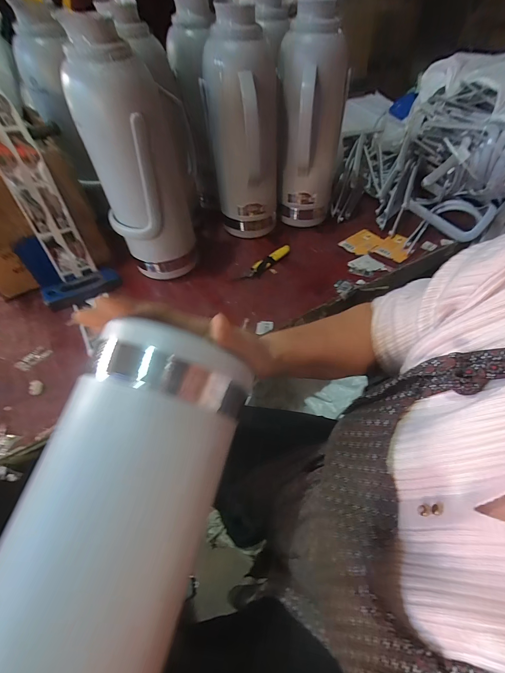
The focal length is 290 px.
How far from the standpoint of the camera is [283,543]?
1.288 ft

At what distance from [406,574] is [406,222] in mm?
758

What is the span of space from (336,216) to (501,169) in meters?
0.382

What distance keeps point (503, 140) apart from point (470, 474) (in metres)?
0.846

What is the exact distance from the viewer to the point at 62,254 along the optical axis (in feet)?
2.029

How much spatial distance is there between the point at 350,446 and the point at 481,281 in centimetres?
17.9

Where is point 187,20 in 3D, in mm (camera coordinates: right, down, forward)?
(-117, -589, 635)

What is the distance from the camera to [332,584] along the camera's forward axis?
0.222 metres

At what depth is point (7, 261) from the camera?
1.953 feet

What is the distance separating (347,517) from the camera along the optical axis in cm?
23.1

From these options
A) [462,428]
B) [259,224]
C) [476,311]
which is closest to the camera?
[462,428]

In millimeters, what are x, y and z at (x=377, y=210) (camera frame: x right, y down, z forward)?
(329, -321, 781)

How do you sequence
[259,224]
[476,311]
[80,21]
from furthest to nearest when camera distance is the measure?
[259,224] → [80,21] → [476,311]

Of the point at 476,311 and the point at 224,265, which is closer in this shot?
the point at 476,311

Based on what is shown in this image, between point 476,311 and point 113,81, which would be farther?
point 113,81

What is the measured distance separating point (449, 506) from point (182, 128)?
63.7 centimetres

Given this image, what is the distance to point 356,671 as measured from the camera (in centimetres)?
19.3

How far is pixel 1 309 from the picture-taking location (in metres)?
0.617

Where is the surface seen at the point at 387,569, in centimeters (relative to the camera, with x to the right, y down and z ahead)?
(9.9, 17.0, 18.9)

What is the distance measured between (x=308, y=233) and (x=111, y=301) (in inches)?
23.93

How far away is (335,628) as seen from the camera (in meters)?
0.217

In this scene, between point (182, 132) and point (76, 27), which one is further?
point (182, 132)

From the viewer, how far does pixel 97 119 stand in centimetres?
47.9
